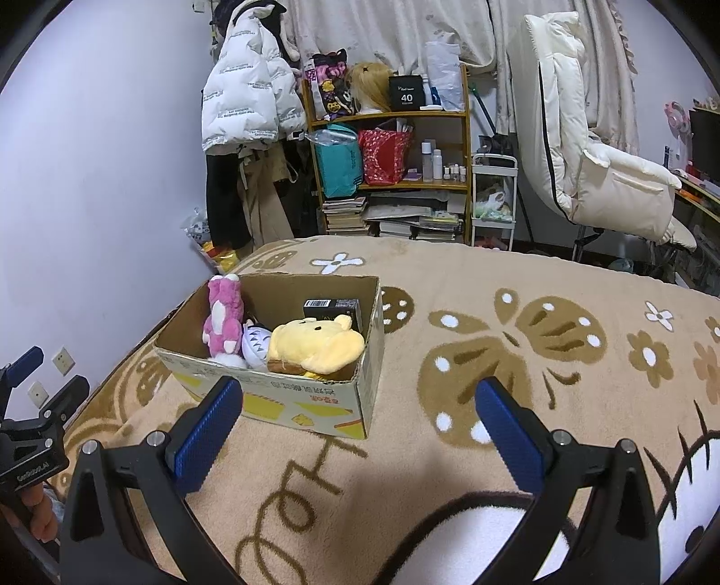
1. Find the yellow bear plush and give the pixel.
(314, 344)
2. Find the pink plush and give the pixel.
(223, 315)
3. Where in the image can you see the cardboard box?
(314, 400)
